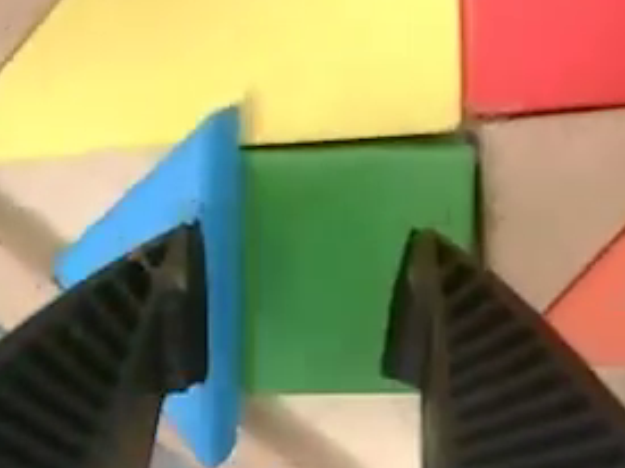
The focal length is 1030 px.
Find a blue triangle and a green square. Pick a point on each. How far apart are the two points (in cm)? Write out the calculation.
Blue triangle: pixel (194, 182), depth: about 12.7 cm
Green square: pixel (337, 210), depth: about 13.5 cm
Difference in the image plane: about 1.9 cm
Depth difference = 13.5 - 12.7 = 0.8 cm
Total distance = sqrt(difference in the image plane^2 + depth difference^2) = sqrt(1.9^2 + 0.8^2) = 2.1 cm
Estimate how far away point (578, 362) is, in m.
0.100
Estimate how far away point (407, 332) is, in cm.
11.2
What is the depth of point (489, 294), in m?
0.110
